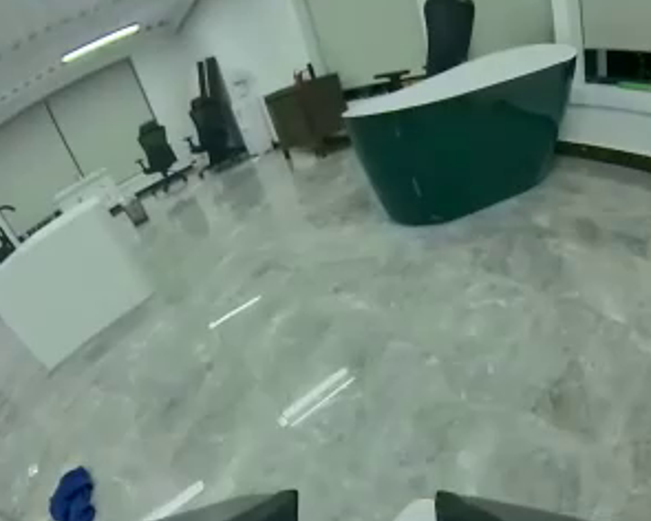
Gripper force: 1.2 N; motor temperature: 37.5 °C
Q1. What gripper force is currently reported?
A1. 1.2 N

Q2. Report the depth value at the dark green bathtub @ [462, 131]. Use feet.
A2. 3.9 feet

Q3. How far away does the spot at pixel [612, 166] sit from the point where this was shot in feet?
A3. 5.1 feet

Q4. Work out which of the spot at pixel [168, 305] and the spot at pixel [241, 400] is closer to the camera.
A4. the spot at pixel [241, 400]

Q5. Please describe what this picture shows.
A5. The picture shows a tilted view of a room with a glossy grey marble-patterned floor, a dark green bathtub with a white interior, a white box-like piece of furniture, a brown cabinet, several black office chairs and a crumpled blue item on the floor.

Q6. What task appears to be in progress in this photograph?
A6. Possibly picking up a blue cloth

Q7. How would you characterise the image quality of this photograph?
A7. Somewhat blurry and low in resolution

